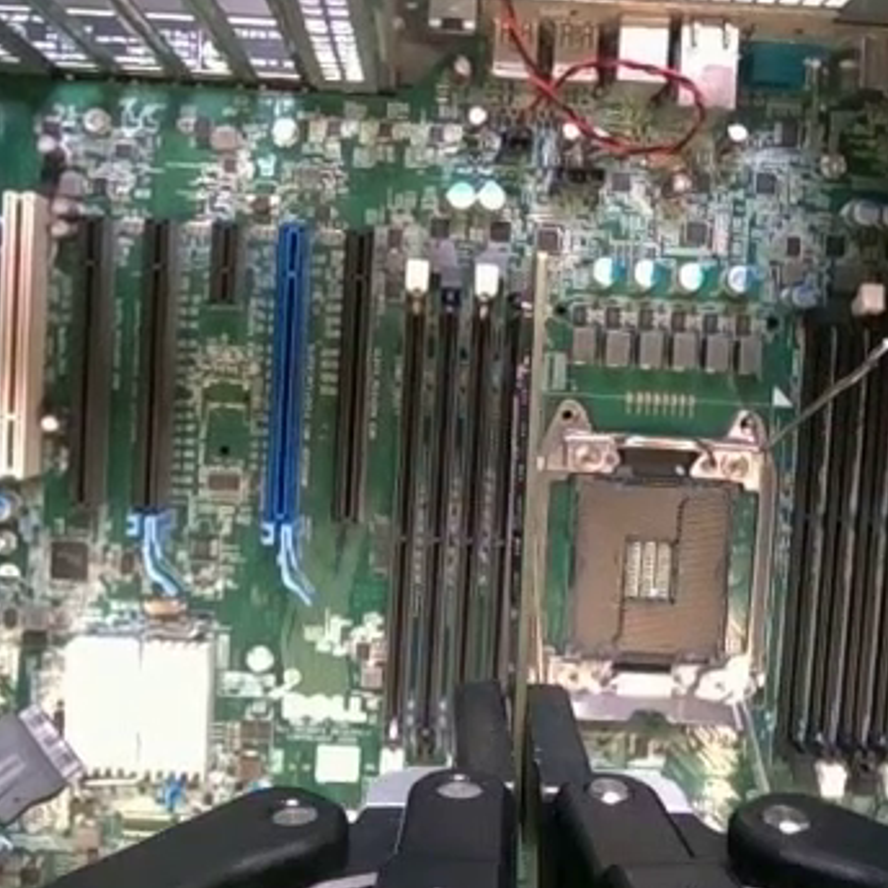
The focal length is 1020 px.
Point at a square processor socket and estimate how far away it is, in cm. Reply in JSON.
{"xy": [649, 540], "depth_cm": 31.7}
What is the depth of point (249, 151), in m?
0.310
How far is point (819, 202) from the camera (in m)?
0.313
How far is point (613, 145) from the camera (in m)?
0.305
